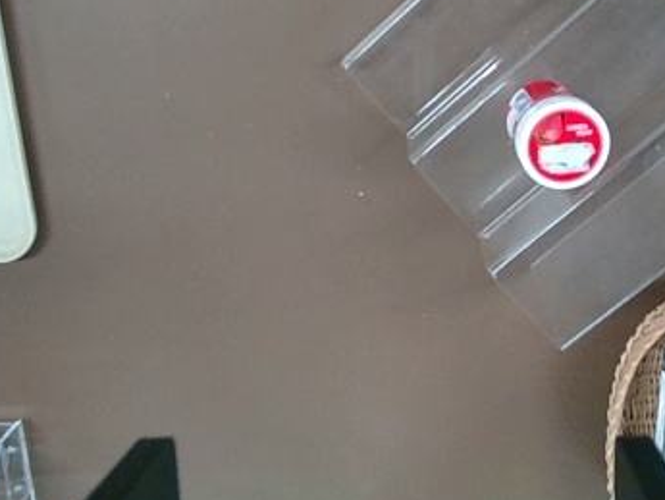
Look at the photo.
I'd like the distance from the camera to pixel (x=108, y=199). Give it in cm. Use a full sentence.

In this image, the depth of pixel (x=108, y=199) is roughly 64.2cm.

What is the direct line distance between pixel (x=108, y=199) and pixel (x=211, y=323), in cm? Use a full sentence.

Going straight from pixel (x=108, y=199) to pixel (x=211, y=323) covers 13.1cm.

Pixel (x=99, y=16) and pixel (x=211, y=323): which one is nearer to the camera? Use a full sentence.

Out of pixel (x=99, y=16) and pixel (x=211, y=323), closest to the camera is pixel (x=99, y=16).

Tell me the distance between the camera and pixel (x=413, y=182). Give it in cm. Use a full sentence.

The picture puts pixel (x=413, y=182) at a depth of 60.9cm.

how far away is pixel (x=157, y=80) from the camera in this shot
Give it in cm. Use a full sentence.

The estimated depth of pixel (x=157, y=80) from the camera is 60.0cm.

i need the depth for pixel (x=465, y=213)
Give it in cm. Use a full sentence.

The estimated depth of pixel (x=465, y=213) from the camera is 60.0cm.

Compute the depth of pixel (x=95, y=209) in camera coordinates. Give it in cm. Use a full sentence.

Pixel (x=95, y=209) has a depth from the camera of 64.7cm.

